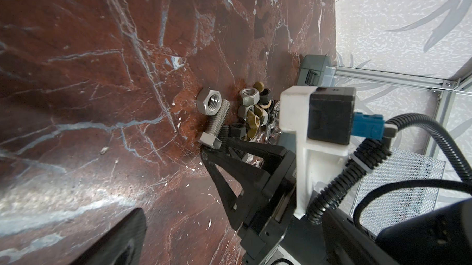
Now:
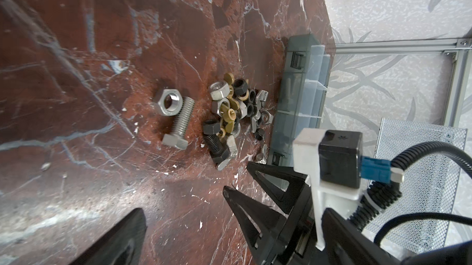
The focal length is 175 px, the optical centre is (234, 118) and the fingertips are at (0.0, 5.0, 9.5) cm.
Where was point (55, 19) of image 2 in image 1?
[139, 12]
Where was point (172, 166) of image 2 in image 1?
[199, 163]
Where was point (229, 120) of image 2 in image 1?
[254, 125]
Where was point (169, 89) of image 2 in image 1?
[213, 90]
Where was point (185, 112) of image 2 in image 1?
[221, 113]
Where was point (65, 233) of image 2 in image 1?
[106, 218]
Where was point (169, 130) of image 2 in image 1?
[204, 128]
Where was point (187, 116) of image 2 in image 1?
[222, 117]
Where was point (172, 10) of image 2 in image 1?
[225, 17]
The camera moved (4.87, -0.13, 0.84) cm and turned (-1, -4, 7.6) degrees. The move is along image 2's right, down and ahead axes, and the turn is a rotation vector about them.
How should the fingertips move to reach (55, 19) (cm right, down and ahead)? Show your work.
In image 1: (139, 12)
Lens distortion: small
Corrected for the turn = (139, 12) rotated by (1, 4, -7.6) degrees = (141, 24)
Disparity in x = 141 - 55 = 86 px
Pixels from centre = 141 - 234 = -93 px
Depth = (focal length × move right - pixels from centre × move ahead) / disparity = (175 × 4.87 - (-93) × 0.84) / 86 = (852.25 - (-78.12)) / 86 = 930.37 / 86 = 10.8 cm
Right of the camera ≈ -11.1 cm
Down from the camera ≈ -5.8 cm
Offset = (right, down, depth) - fingertips = (-11.1, -5.8, 10.8) - (0.0, 5.0, 9.5) = (-11.1, -10.8, 1.3) cm
Would the fingertips close on that exact spot? no
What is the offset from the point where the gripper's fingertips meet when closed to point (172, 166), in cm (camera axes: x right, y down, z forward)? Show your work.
In image 1: (199, 163)
Lens distortion: small
Corrected for the turn = (199, 163) rotated by (1, 4, -7.6) degrees = (218, 163)
Disparity in x = 218 - 172 = 46 px
Pixels from centre = 218 - 234 = -16 px
Depth = (focal length × move right - pixels from centre × move ahead) / disparity = (175 × 4.87 - (-16) × 0.84) / 46 = (852.25 - (-13.44)) / 46 = 865.69 / 46 = 18.8 cm
Right of the camera ≈ -6.6 cm
Down from the camera ≈ 4.8 cm
Offset = (right, down, depth) - fingertips = (-6.6, 4.8, 18.8) - (0.0, 5.0, 9.5) = (-6.6, -0.2, 9.3) cm
Would the fingertips close on that exact spot? no
